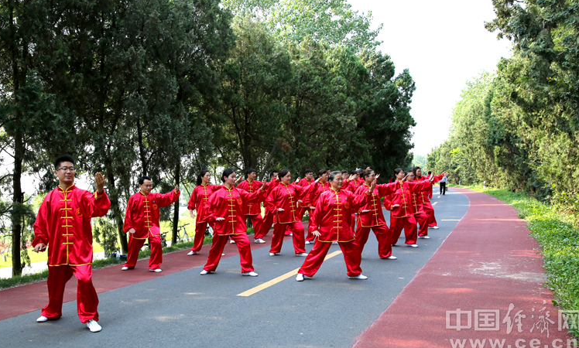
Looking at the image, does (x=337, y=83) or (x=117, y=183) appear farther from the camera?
(x=337, y=83)

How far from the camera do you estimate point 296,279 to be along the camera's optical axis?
736cm

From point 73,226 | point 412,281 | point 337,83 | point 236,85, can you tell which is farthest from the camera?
point 337,83

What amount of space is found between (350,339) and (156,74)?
35.2ft

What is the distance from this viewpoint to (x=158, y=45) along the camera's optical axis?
13255 millimetres

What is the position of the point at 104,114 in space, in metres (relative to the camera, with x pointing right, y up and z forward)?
(-5.54, 1.77, 12.99)

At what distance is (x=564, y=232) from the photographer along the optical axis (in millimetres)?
11321

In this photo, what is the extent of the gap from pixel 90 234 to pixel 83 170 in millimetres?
7403

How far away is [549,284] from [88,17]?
40.8 feet

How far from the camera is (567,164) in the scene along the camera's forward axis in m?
14.8

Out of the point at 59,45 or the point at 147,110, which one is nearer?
the point at 59,45

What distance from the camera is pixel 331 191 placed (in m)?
7.60

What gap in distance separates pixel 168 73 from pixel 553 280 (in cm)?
1127

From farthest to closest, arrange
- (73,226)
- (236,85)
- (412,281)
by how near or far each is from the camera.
(236,85) > (412,281) > (73,226)

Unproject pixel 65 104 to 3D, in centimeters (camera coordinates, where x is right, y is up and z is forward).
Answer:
(-571, 176, 1105)

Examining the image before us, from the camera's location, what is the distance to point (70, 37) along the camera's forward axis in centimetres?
1128

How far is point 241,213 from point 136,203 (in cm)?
232

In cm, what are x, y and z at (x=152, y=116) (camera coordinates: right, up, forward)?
(-411, 172, 1299)

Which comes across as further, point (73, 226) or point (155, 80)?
point (155, 80)

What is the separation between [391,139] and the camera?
1200 inches

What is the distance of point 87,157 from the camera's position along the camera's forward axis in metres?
11.9

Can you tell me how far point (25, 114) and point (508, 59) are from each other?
61.0 feet

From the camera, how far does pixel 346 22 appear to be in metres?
38.4
